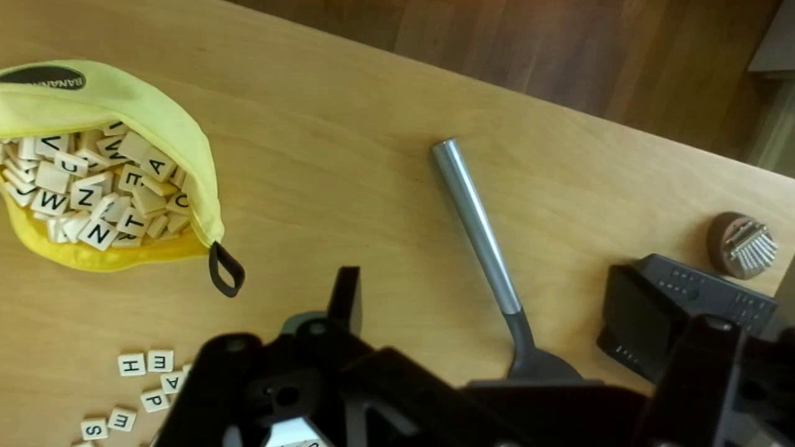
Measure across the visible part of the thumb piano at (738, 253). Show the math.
Physical size ≈ 6.0 cm
Edge pixels: (733, 278), (748, 216)
Apparent size = √((748 - 733)² + (278 - 216)²) = 64 px
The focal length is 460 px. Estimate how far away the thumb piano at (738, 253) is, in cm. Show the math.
Distance from the camera = focal length · physical size / apparent size = 460 · 6.0 / 64 = 43.1 cm
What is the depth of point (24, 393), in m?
0.375
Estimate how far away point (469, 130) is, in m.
0.374
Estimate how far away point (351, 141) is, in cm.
36.1
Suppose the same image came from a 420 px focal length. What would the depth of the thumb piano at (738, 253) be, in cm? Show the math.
Distance from the camera = focal length · physical size / apparent size = 420 · 6.0 / 64 = 39.4 cm
